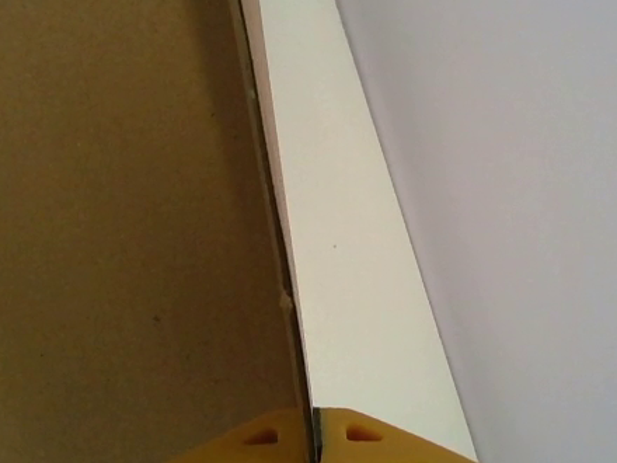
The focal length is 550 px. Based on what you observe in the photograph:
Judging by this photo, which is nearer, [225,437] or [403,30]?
[225,437]

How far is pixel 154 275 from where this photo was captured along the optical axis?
10.2 centimetres

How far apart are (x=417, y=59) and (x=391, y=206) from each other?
0.122 m

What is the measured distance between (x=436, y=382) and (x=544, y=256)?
0.482 ft

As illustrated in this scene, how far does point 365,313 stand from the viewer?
0.401 meters

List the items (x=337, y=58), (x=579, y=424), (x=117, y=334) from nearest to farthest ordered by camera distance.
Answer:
(x=117, y=334)
(x=337, y=58)
(x=579, y=424)

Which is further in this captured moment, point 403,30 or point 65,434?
point 403,30

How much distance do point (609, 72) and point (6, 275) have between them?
407 millimetres

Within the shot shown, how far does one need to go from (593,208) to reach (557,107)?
3.34 inches

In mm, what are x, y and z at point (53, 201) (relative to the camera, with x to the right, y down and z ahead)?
(-48, -6, 103)

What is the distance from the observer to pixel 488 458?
1.867 ft

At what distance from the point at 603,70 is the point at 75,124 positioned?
1.292 ft

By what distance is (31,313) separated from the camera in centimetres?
11.0

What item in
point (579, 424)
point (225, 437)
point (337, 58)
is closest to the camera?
point (225, 437)

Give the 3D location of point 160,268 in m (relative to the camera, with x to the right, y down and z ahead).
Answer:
(-0.027, 0.007, 0.102)

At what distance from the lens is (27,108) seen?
0.325 feet

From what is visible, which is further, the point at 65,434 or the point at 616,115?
the point at 616,115

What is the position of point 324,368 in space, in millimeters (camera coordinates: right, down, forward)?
(10, 87, 350)

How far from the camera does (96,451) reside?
0.116m

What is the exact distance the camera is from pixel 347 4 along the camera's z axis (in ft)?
1.480

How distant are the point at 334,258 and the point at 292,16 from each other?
0.165m

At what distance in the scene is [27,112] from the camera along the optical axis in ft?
0.326

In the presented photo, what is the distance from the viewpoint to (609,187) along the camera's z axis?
0.413m
